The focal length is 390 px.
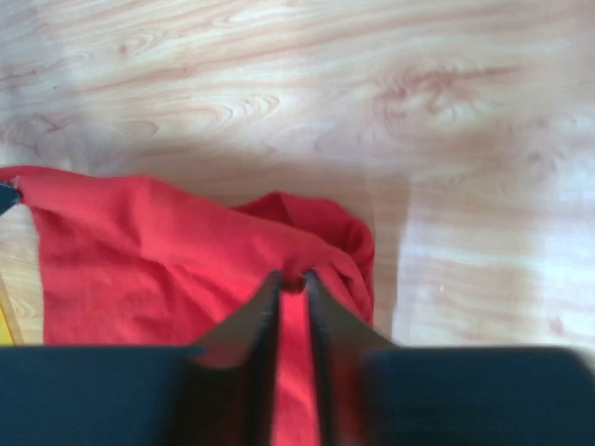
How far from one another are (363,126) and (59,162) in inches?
10.29

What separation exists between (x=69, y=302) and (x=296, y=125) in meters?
0.218

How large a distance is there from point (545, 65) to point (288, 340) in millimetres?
180

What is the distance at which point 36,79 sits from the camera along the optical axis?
297 millimetres

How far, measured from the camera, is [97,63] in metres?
0.262

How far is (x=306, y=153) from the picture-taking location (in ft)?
0.687

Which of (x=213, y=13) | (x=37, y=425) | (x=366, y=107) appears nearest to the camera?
(x=37, y=425)

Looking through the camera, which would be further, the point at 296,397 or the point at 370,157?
the point at 296,397

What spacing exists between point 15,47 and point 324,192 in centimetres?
27.8

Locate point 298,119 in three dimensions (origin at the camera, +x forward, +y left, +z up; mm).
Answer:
(206, -1, 56)

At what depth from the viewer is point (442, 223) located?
7.36 inches

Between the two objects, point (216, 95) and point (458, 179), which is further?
point (216, 95)

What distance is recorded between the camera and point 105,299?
10.85 inches

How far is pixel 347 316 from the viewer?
9.6 centimetres

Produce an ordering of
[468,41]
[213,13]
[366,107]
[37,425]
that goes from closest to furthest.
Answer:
1. [37,425]
2. [468,41]
3. [366,107]
4. [213,13]

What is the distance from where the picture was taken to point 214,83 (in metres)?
0.224

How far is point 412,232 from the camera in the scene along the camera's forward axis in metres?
0.195

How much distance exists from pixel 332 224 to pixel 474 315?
0.282 feet

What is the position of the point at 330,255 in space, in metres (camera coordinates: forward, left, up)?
(0.173, -0.015, -0.015)

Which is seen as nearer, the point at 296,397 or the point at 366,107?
the point at 366,107

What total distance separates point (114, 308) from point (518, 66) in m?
0.283

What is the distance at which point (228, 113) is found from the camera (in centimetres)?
22.5

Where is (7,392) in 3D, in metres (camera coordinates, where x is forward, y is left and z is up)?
(0.031, 0.024, -0.014)
